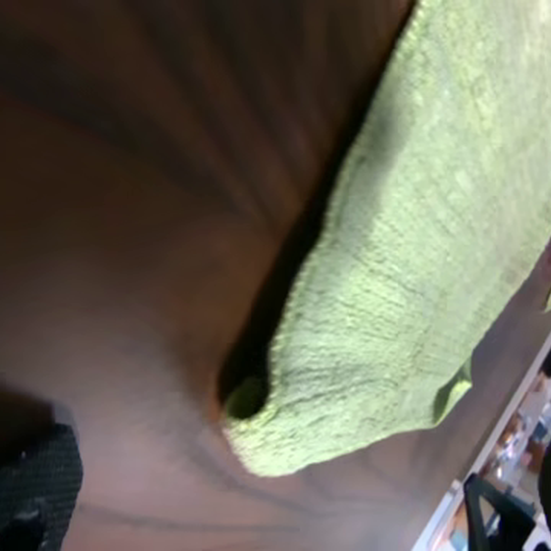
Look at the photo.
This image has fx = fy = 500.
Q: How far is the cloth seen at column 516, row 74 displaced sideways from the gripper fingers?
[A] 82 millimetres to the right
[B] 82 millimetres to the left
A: A
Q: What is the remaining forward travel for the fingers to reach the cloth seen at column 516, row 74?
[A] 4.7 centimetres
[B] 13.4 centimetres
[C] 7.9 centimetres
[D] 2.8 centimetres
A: B
